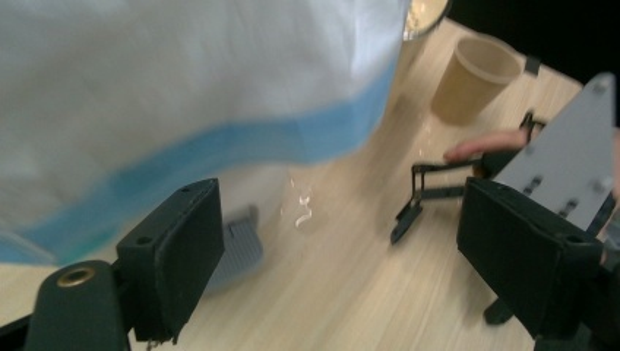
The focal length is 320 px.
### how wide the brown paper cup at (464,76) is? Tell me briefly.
The brown paper cup at (464,76) is roughly 6.2 centimeters across.

